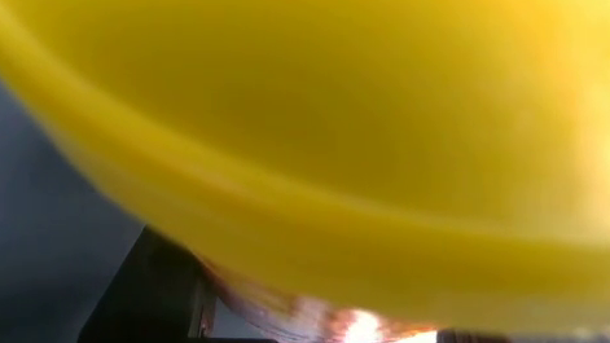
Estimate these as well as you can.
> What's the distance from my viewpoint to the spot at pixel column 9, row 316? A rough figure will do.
21 cm
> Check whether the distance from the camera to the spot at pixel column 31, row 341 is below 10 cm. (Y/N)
N
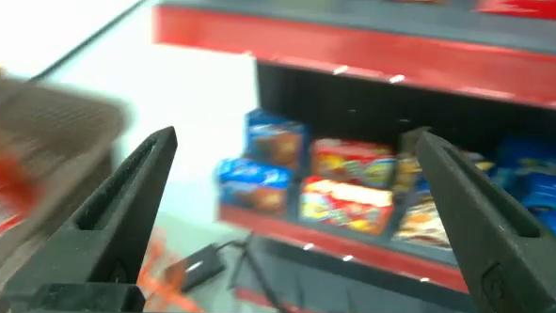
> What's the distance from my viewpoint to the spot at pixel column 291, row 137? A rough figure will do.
62 cm
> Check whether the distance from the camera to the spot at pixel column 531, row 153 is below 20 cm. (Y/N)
N
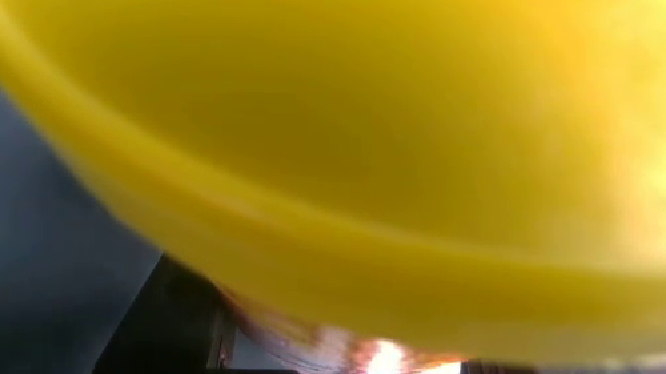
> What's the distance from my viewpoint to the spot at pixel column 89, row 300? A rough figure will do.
22 cm
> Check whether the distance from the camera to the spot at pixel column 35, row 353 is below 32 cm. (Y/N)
Y
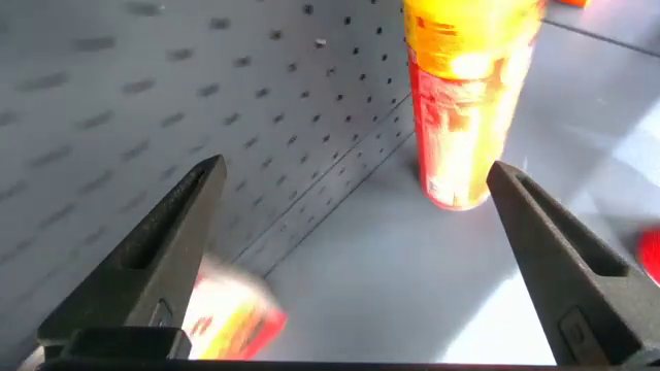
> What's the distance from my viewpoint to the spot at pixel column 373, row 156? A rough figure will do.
34 cm
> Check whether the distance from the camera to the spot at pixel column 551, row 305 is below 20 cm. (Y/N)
Y
